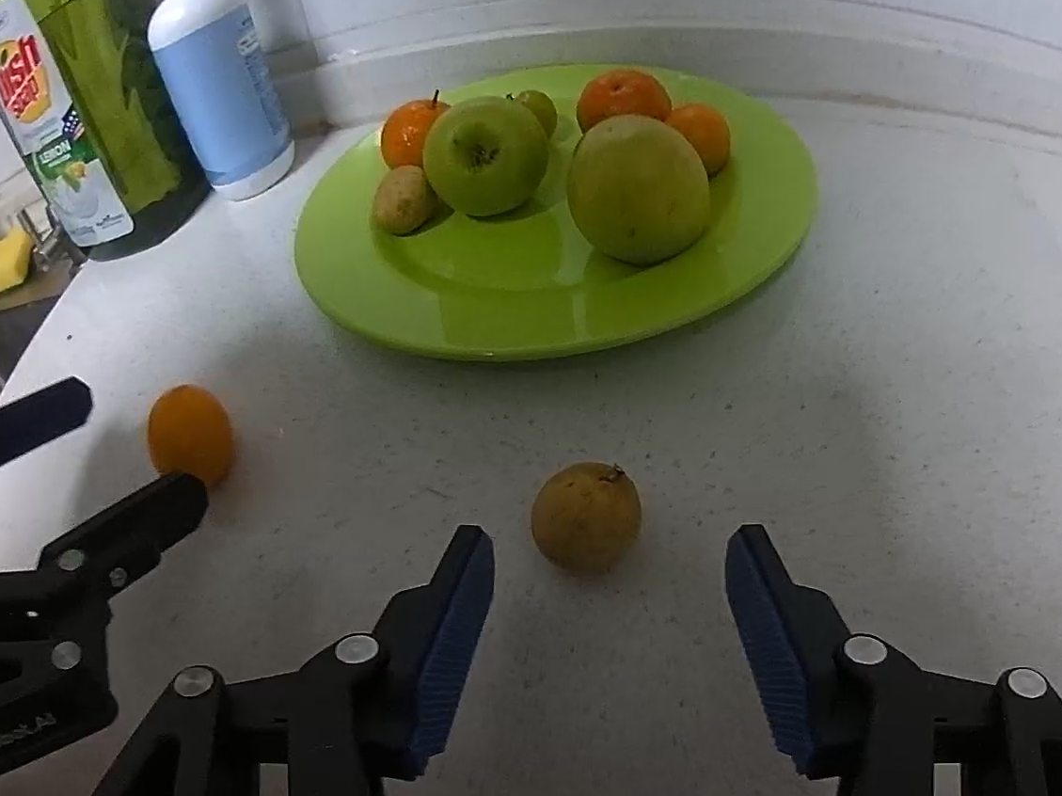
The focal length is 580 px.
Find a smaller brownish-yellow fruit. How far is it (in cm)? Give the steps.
Pixel: (588, 509)
Edges: (546, 556), (626, 476)
Span in pixels = √((626 - 546)² + (556 - 476)²) = 113 px
True span ≈ 2.7 cm
Depth = focal length · true span / span in pixels = 580 · 2.7 / 113 = 13.9 cm
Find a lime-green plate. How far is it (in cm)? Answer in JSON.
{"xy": [515, 284], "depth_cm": 20.4}
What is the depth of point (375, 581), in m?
0.143
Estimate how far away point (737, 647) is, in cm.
12.7
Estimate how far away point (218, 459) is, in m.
0.155
